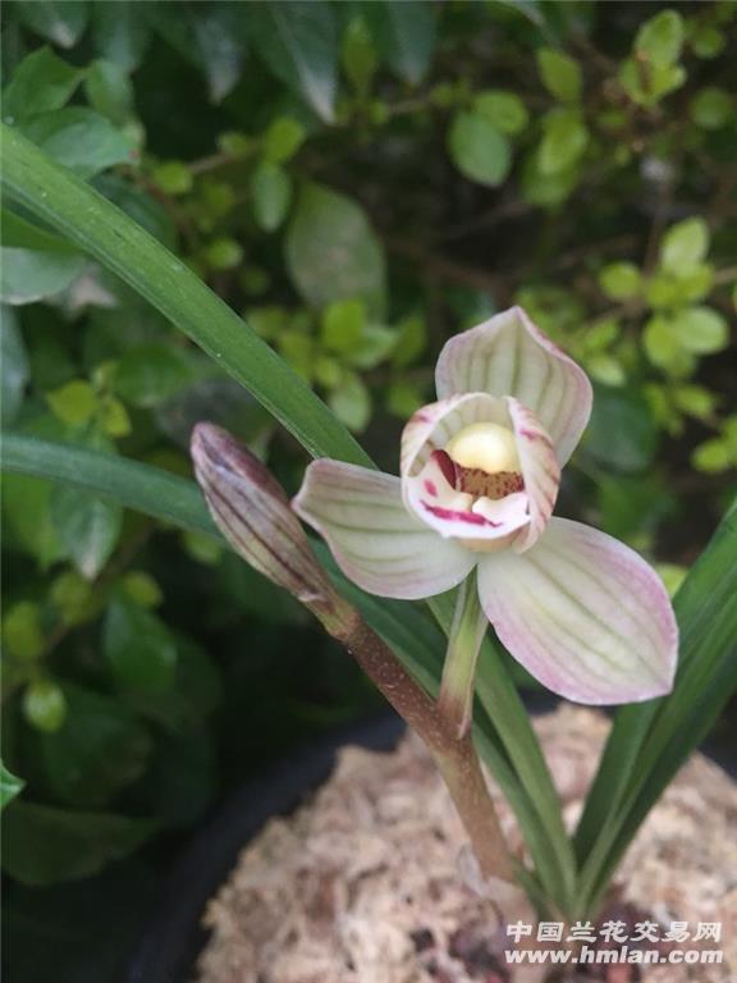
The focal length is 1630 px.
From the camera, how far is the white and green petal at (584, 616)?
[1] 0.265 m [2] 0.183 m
[2]
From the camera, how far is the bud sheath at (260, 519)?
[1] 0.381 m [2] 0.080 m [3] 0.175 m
[3]
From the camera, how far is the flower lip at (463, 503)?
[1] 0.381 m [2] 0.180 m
[2]
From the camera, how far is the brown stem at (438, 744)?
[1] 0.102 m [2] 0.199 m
[2]
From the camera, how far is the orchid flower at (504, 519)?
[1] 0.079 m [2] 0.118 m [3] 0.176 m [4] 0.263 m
[3]
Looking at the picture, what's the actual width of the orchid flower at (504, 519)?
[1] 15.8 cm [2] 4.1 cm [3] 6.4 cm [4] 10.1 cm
[2]
